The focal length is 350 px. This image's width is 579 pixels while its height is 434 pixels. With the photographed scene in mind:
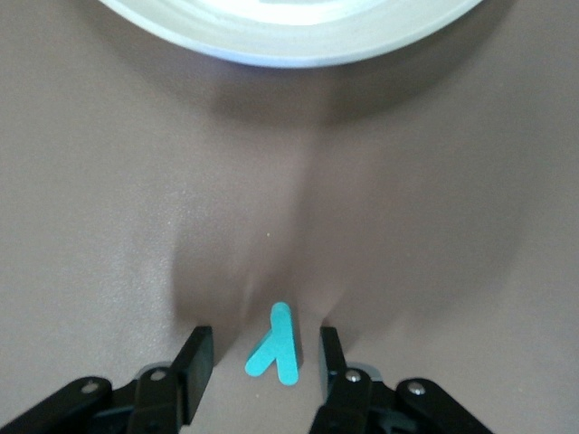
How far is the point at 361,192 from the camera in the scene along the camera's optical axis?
0.146 meters

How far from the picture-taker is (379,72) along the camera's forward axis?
5.44 inches

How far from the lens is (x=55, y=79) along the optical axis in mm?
137

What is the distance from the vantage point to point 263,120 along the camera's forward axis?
0.140m

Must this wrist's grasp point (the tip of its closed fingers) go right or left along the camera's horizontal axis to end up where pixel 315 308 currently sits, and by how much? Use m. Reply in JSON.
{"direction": "right", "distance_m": 0.021}

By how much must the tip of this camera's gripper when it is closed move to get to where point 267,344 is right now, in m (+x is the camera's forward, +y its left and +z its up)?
(-0.016, 0.000, 0.006)

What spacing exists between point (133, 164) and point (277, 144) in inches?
2.33

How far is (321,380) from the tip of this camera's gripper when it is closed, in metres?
0.029

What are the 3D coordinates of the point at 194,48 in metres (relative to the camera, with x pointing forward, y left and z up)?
(0.110, 0.031, 0.054)

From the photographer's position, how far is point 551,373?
0.525 feet

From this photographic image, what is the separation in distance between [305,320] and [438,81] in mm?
114

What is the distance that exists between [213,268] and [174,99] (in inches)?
2.79

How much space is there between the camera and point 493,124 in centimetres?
14.3

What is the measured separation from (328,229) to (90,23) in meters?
0.124

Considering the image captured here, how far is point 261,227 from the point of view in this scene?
0.483 feet

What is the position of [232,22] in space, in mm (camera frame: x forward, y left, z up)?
(126, 21, 71)

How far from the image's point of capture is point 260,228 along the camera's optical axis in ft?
0.483

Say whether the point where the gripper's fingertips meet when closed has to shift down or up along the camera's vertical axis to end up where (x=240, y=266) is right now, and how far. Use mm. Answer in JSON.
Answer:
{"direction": "up", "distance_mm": 39}

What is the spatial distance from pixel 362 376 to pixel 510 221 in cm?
9.4

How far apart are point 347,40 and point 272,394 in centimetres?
14.9

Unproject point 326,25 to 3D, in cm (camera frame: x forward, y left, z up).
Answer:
(12.6, -1.2, 7.0)

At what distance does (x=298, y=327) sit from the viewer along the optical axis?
0.506 ft
